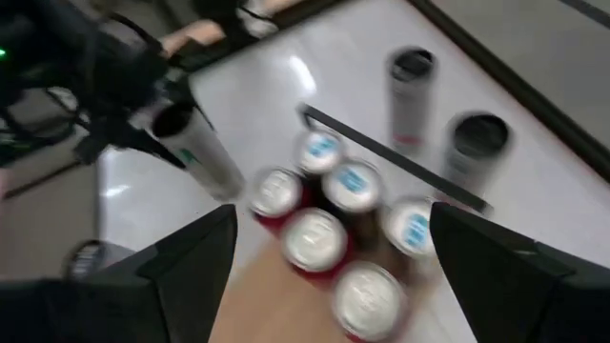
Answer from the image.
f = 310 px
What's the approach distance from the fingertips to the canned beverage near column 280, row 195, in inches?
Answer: 7.1 inches.
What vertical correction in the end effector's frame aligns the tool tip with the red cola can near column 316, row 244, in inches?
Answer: 3.9 inches down.
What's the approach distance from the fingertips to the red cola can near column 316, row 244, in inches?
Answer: 5.3 inches.
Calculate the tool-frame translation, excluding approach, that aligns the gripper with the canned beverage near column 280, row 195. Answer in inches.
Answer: 1.4 inches to the left, 2.9 inches down.
